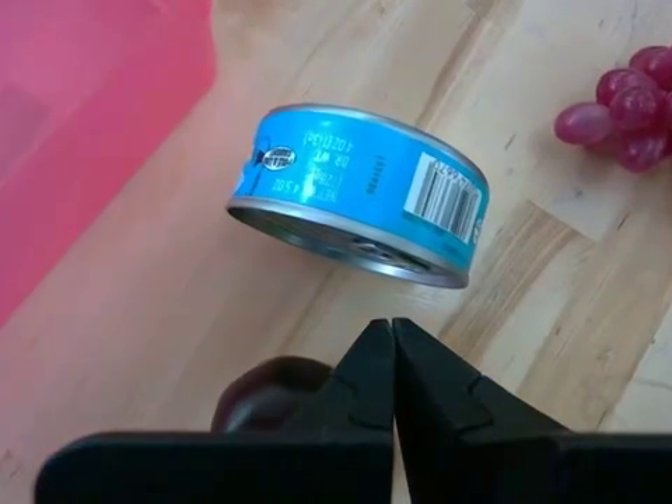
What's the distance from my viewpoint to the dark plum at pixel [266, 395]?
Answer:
Its depth is about 15.7 cm.
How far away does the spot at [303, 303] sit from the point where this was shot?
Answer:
The camera is 20.0 cm from the spot at [303, 303].
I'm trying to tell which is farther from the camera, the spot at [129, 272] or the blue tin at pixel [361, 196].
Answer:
The spot at [129, 272] is deeper.
